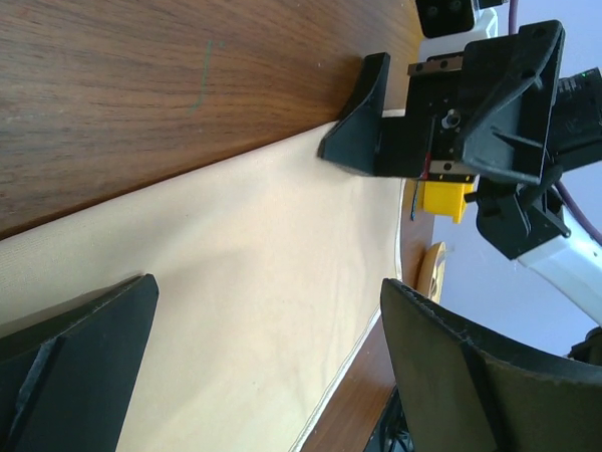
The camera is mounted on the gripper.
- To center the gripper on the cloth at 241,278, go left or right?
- Left.
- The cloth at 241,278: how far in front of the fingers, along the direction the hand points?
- 1.4 in.
